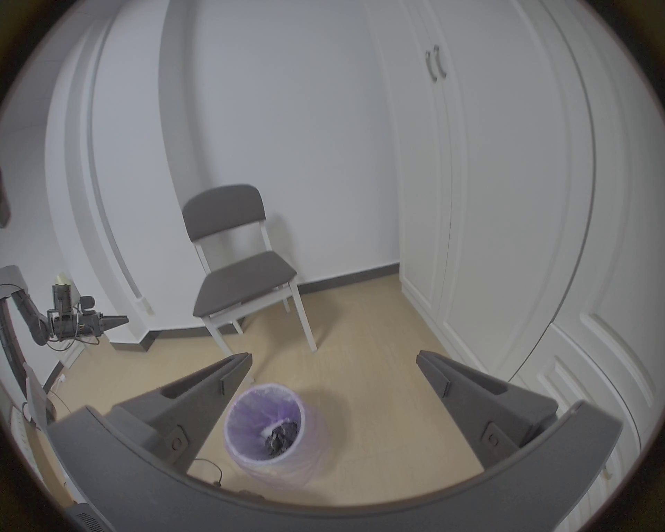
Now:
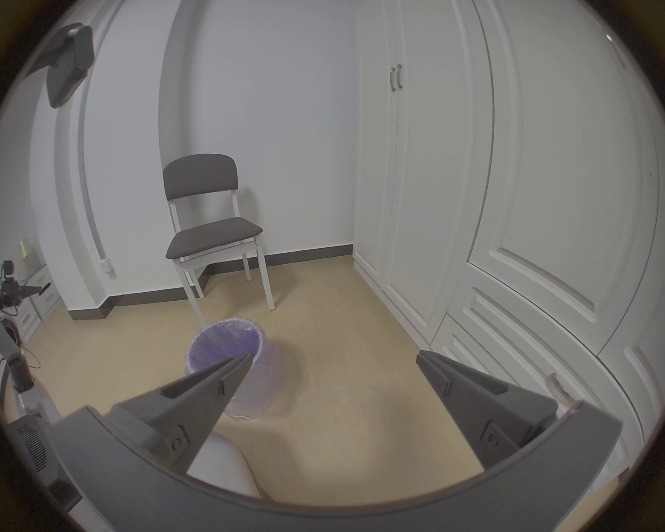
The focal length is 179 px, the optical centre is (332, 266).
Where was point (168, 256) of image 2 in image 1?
[196, 313]
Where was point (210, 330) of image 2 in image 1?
[247, 397]
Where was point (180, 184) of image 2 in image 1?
[203, 224]
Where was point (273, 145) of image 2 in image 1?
[298, 165]
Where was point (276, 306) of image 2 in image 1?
[318, 346]
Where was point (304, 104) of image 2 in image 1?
[326, 113]
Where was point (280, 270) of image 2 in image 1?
[320, 298]
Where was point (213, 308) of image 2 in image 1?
[253, 346]
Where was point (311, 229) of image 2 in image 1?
[351, 252]
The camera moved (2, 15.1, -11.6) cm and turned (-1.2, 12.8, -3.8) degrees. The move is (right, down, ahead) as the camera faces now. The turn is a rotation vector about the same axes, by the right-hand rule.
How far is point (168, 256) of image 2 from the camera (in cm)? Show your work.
Same point in image 1: (196, 313)
Lens distortion: too large to triangulate
Depth: about 49.1 cm
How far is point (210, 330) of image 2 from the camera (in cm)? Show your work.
Same point in image 1: (247, 397)
Lens distortion: too large to triangulate
Depth: about 47.4 cm
